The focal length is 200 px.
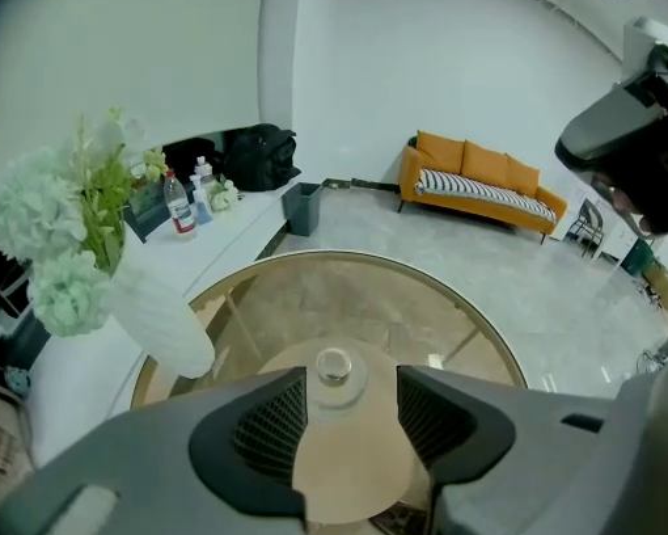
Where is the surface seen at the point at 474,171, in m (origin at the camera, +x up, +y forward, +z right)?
(0.975, 1.567, 1.364)

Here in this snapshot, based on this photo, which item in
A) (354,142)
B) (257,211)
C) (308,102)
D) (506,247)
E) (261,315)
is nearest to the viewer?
(261,315)

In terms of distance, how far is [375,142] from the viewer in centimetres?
189.2

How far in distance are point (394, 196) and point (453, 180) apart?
717 mm

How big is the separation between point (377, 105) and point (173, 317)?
2.295 metres

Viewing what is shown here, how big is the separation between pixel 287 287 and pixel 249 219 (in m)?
0.568

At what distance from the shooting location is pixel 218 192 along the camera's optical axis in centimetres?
74.8

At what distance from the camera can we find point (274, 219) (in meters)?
1.150

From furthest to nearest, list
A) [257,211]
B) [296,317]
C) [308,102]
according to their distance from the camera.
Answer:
1. [308,102]
2. [257,211]
3. [296,317]

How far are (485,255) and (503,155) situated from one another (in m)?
1.286

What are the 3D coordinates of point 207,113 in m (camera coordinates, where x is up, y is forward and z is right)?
(0.659, 0.667, -0.559)

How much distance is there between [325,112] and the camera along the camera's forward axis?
5.087ft

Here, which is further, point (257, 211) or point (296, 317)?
point (257, 211)

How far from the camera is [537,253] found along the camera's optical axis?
4.410 feet

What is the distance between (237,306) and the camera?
0.418m

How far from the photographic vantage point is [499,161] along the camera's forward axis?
150.9 cm

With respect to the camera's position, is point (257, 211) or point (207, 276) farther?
point (257, 211)

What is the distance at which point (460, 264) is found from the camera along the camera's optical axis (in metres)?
1.192

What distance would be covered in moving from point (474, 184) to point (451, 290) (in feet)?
5.785

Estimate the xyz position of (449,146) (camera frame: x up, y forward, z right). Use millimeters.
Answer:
(1232, 1607, 1123)

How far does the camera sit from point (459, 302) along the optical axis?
0.348 metres

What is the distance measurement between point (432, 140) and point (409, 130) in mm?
279

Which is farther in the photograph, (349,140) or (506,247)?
(349,140)
